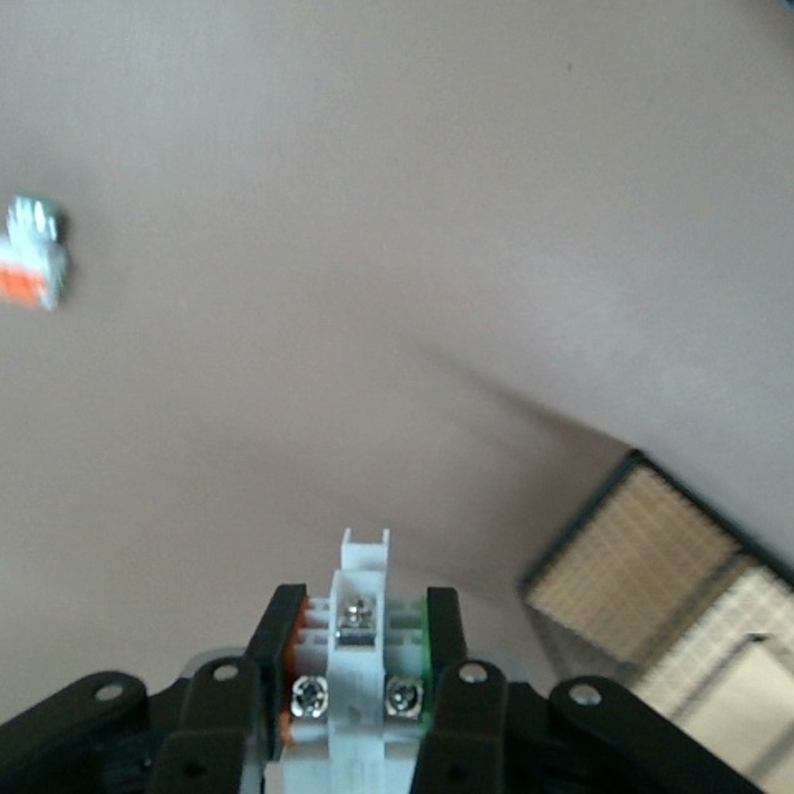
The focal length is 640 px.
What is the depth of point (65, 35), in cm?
39.6
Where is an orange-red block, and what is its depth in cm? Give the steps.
Location: (27, 272)
Opposite edges: (20, 306), (38, 198)
Apparent span = √((38 − 20)² + (306 − 198)²) = 109 px
True span ≈ 7.1 cm
Distance from the camera = focal length × true span / apparent span = 640 × 7.1 / 109 = 41.7 cm
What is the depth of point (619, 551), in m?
0.487
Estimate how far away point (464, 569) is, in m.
0.547
